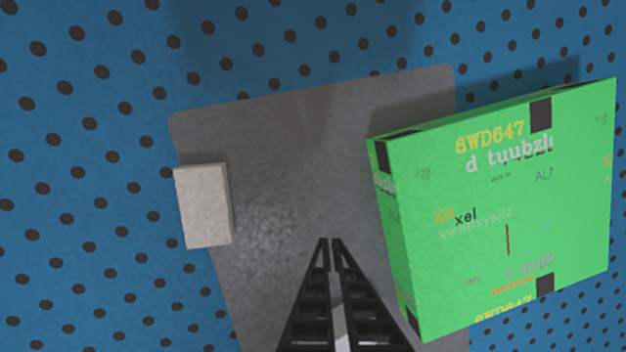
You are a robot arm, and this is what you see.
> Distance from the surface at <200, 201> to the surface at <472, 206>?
0.202 meters
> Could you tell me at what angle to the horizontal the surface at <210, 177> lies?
0°
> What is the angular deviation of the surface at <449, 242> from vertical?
90°
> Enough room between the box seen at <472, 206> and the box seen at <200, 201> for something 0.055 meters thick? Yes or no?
Yes
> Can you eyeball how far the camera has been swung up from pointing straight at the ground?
15°
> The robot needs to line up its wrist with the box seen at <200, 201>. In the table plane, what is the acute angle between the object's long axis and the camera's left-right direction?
87°
